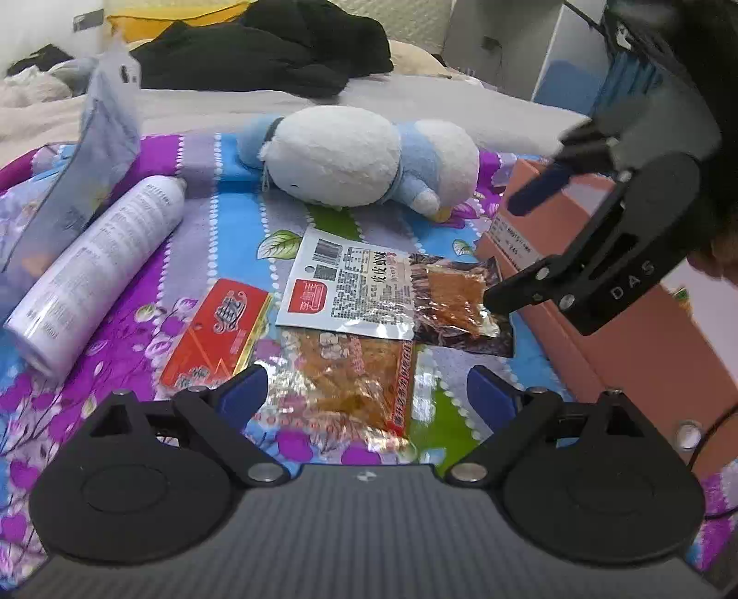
the depth at pixel [638, 340]? In centimetres, please.
18.1 centimetres.
Guess how far pixel [478, 98] is from the lens. In centimetres, please.
73.7 centimetres.
I need to know which is nearer the camera, pixel [507, 77] or pixel [321, 74].
Pixel [321, 74].
Give the depth of pixel [563, 551] relative to the camera. In centimetres, please.
3.5 centimetres.
Depth reading at pixel [141, 439]? In centimetres, please.
6.0 centimetres.
What depth would a depth sensor at the camera report for pixel [460, 393]? In centimetres, please.
22.2 centimetres.
what is distance between pixel [478, 98] and pixel [141, 439]
In centimetres, please.
90.8 centimetres.
what is distance between pixel [321, 74] and pixel [507, 77]
In centimetres, please.
174.5 centimetres.
